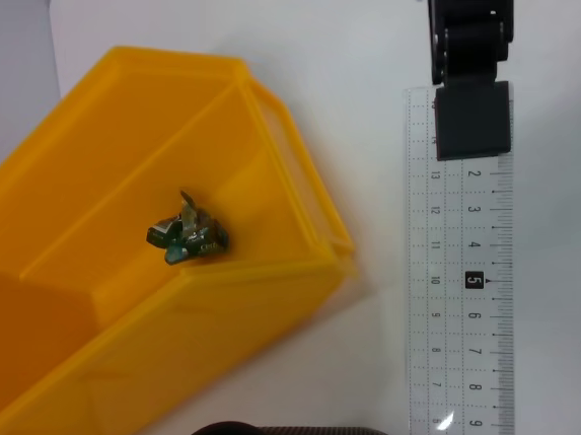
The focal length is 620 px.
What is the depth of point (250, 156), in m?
0.392
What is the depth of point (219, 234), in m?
0.389
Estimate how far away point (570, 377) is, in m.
0.269
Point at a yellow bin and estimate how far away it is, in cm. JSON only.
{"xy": [106, 335], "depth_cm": 26.3}
